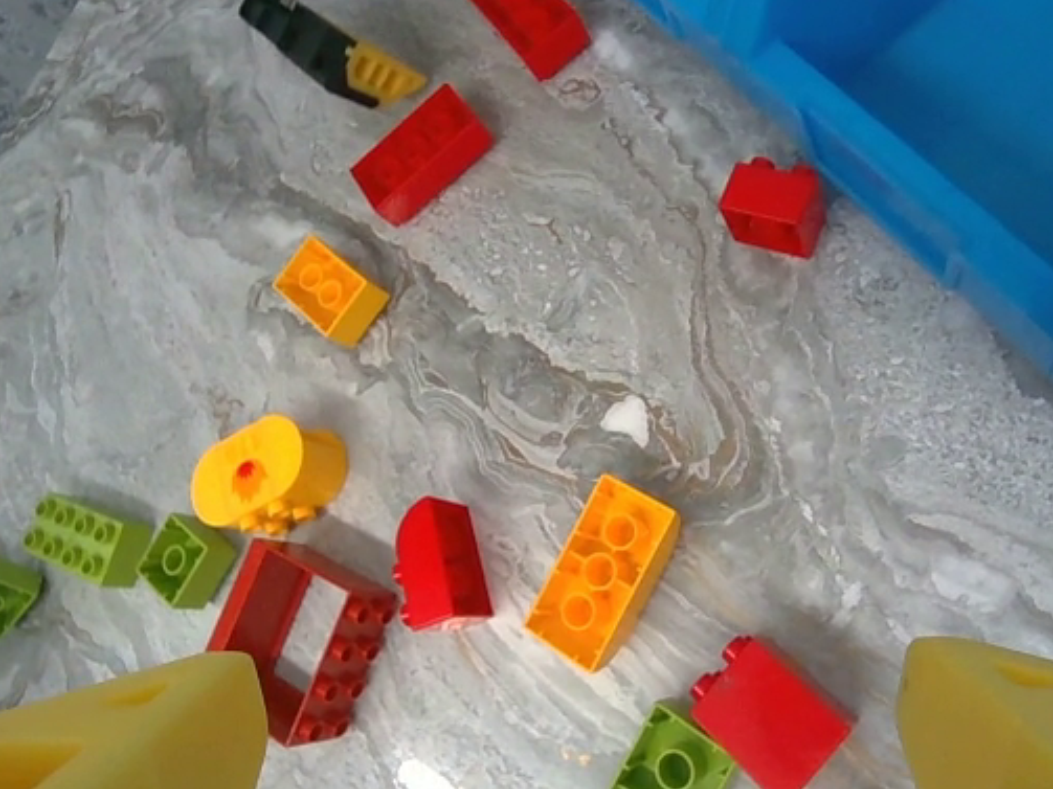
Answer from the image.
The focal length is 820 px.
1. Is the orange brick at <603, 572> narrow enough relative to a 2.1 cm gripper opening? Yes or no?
no
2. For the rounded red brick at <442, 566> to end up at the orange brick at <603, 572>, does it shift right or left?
right
